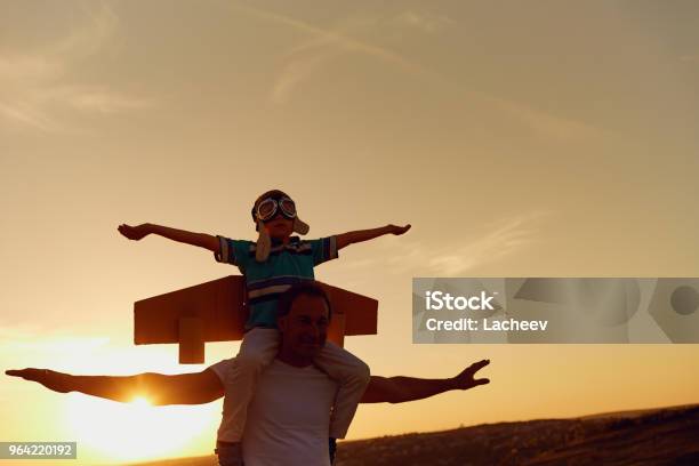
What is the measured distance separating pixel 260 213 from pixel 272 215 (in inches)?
4.6

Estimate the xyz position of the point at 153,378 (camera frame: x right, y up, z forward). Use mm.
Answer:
(-1309, -973, 6426)

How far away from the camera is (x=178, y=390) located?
21.1 ft

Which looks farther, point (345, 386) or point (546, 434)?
point (546, 434)

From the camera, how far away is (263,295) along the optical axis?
744 cm

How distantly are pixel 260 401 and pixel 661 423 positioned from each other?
2338 cm

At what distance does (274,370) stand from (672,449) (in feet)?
70.3

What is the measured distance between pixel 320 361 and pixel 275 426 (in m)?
0.54

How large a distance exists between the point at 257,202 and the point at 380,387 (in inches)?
75.1

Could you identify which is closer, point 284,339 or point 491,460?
point 284,339

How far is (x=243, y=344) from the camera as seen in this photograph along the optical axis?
6.68 metres

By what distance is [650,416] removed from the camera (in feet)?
92.2

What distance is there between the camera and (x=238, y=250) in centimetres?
774

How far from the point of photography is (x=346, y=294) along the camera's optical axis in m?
8.43

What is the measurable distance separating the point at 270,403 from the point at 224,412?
0.32m

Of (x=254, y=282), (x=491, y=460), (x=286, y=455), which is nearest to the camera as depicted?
(x=286, y=455)

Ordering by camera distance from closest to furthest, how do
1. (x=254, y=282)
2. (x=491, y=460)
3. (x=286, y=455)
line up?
(x=286, y=455) → (x=254, y=282) → (x=491, y=460)

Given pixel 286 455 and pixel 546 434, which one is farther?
pixel 546 434

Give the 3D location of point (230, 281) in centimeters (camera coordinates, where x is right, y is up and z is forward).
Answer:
(-97, -39, 778)

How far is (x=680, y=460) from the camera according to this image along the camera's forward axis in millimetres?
24703

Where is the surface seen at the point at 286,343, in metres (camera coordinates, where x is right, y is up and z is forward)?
(-0.43, -0.74, 6.49)

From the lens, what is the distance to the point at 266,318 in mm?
7273

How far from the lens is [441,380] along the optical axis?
7.02 m
